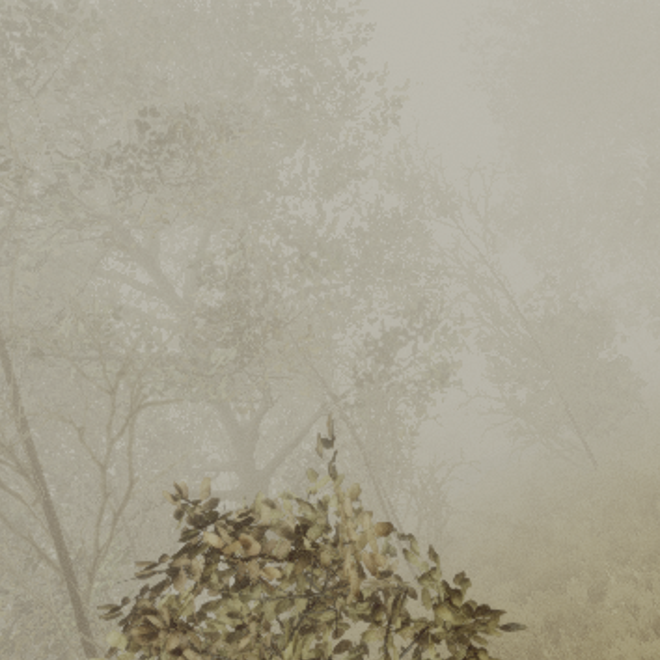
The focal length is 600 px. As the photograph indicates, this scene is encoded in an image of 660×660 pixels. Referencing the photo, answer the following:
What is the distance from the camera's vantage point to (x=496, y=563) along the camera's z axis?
1197 cm

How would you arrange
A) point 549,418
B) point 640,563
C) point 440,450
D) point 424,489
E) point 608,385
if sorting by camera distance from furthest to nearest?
1. point 440,450
2. point 549,418
3. point 608,385
4. point 424,489
5. point 640,563

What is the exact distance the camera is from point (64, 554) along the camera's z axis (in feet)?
25.2

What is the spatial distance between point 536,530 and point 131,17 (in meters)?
13.1

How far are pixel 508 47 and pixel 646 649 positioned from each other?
84.7ft

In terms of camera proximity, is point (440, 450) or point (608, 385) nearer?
point (608, 385)

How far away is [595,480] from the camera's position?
13930 millimetres

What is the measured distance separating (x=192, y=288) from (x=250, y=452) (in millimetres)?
4381

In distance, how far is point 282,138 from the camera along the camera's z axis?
13516 mm

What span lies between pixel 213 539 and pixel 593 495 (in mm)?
11800

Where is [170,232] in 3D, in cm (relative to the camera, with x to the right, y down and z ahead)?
(-524, -337, 2067)

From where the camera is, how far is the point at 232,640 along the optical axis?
4.32m

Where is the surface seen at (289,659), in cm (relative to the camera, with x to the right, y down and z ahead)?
(-23, 210, 400)

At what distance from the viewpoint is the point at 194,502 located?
433 cm

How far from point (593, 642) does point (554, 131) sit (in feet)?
80.8

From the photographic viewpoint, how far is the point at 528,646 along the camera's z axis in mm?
7113

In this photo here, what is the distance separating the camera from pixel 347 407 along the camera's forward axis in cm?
1324

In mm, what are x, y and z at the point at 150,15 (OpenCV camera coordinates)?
(-4029, -7221, 13806)

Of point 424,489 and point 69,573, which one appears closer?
point 69,573

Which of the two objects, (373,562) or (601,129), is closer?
(373,562)

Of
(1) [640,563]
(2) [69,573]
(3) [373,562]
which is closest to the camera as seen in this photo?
(3) [373,562]

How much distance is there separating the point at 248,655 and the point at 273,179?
35.7 ft
